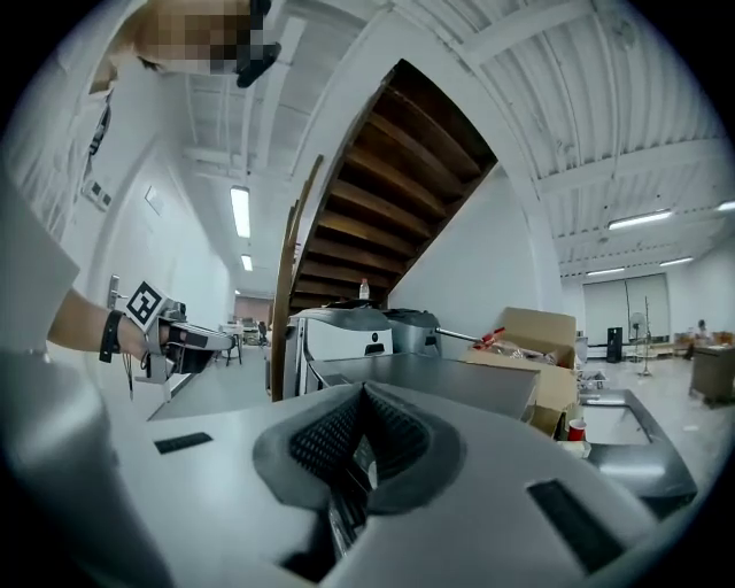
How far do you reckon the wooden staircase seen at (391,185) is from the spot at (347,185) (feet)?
1.1 feet
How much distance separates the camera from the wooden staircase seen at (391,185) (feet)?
4.0 feet
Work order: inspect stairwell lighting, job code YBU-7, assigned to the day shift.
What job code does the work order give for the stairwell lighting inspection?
The job code is YBU-7.
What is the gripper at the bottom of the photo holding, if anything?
The gripper does not appear to be holding anything.
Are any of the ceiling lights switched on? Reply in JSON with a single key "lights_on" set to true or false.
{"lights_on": true}
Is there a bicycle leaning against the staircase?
No, there is no bicycle leaning against the staircase.
